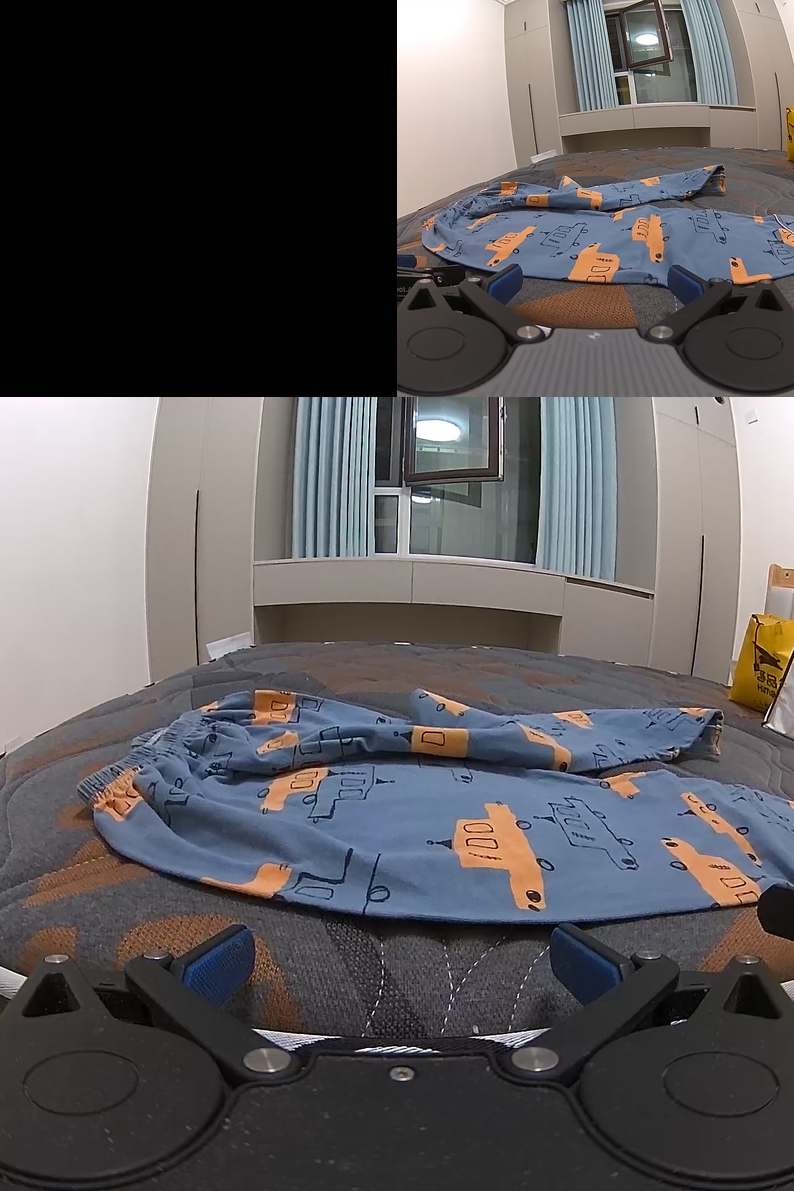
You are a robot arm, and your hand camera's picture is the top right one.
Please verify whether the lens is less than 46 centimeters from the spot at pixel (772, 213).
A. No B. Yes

B.

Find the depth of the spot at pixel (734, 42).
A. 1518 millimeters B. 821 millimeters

A.

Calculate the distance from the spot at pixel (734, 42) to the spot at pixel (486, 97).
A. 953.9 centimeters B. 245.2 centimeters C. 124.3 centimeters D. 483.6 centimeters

B.

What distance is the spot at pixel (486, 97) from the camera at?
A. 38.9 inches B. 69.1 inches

B.

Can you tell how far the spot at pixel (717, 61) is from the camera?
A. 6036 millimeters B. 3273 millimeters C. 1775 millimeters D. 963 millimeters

C.

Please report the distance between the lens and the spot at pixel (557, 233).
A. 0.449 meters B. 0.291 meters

B.

